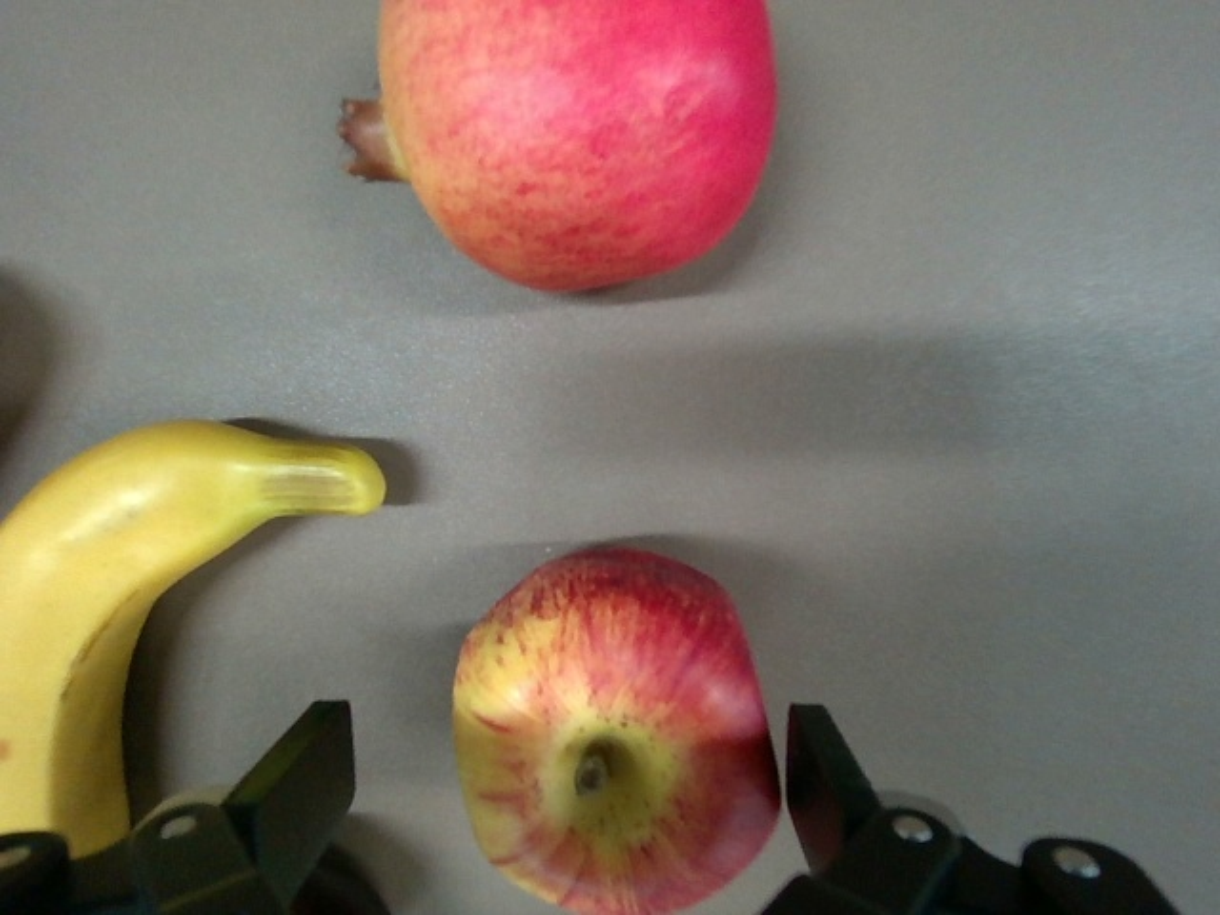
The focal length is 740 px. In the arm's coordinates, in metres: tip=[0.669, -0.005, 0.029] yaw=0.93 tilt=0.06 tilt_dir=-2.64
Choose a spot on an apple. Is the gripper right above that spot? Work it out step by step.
Apple: at (614, 757)
Going straight down, the gripper lands at: (569, 745)
Offset right in the image ~ 0.011 m
Offset up in the image ~ 0.010 m
Image right, in the arm's axes = (cos(yaw), sin(yaw)) = (cos(0.93), sin(0.93)) = (0.598, 0.802)
Image up, in the arm's axes = (-sin(yaw), cos(yaw)) = (-0.802, 0.598)
Move = offset right * image right + offset up * image up = 0.011 * (0.598, 0.802) + 0.010 * (-0.802, 0.598) = (-0.001, 0.015) m
Goal = tip + move = (0.669, -0.005) + (-0.001, 0.015) = (0.668, 0.010) m
Distance to move = sqrt((-0.001)**2 + 0.015**2) = 0.015 m
Lined up (within 0.02 m)? 0.015 < 0.02, so yes
